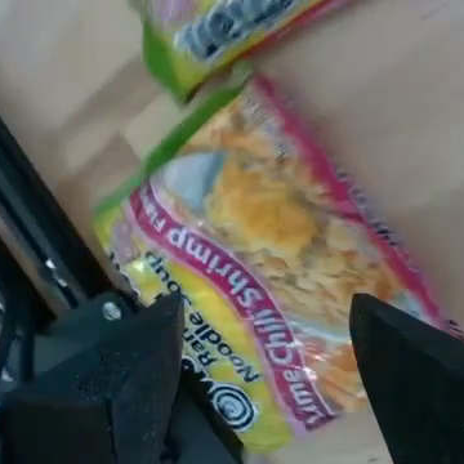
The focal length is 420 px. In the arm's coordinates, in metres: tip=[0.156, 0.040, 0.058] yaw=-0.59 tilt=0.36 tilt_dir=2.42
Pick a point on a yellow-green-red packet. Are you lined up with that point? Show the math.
Yellow-green-red packet: at (288, 258)
Spot straight below the gripper: (293, 265)
Gap right in the picture ~ -0.002 m
Gap up in the picture ~ 0.002 m
Picture right, in the arm's axes = (cos(yaw), sin(yaw)) = (cos(-0.59), sin(-0.59)) = (0.831, -0.556)
Picture up, in the arm's axes = (-sin(yaw), cos(yaw)) = (0.556, 0.831)
Move = gap right * picture right + gap up * picture up = -0.002 * (0.831, -0.556) + 0.002 * (0.556, 0.831) = (-0.001, 0.003) m
Target = tip + move = (0.156, 0.040) + (-0.001, 0.003) = (0.155, 0.043) m
Length of the move = sqrt((-0.001)**2 + 0.003**2) = 0.003 m
Lined up (within 0.02 m)? 0.003 < 0.02, so yes
